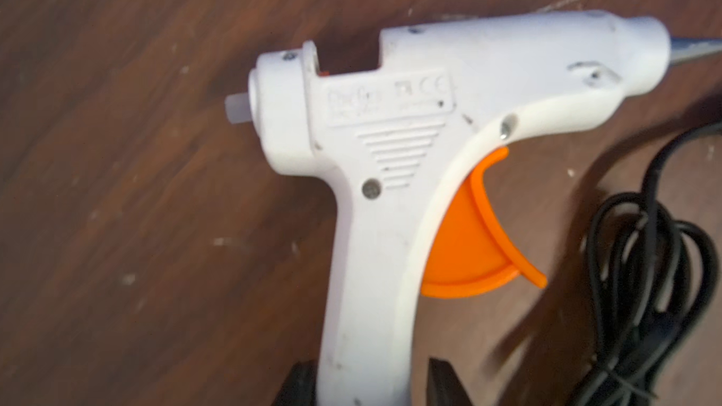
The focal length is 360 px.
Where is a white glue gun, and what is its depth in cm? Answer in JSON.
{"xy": [400, 132], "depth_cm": 8.5}
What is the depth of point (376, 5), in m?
0.113
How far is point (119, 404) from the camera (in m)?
0.103
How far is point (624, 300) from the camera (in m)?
0.102
